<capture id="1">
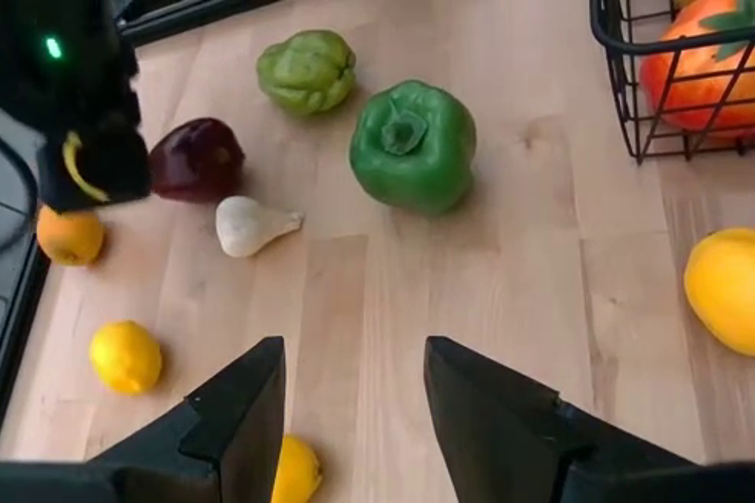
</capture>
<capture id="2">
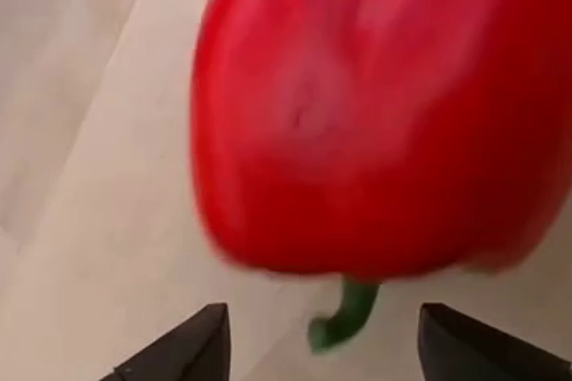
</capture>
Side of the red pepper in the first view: left.
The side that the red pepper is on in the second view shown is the right.
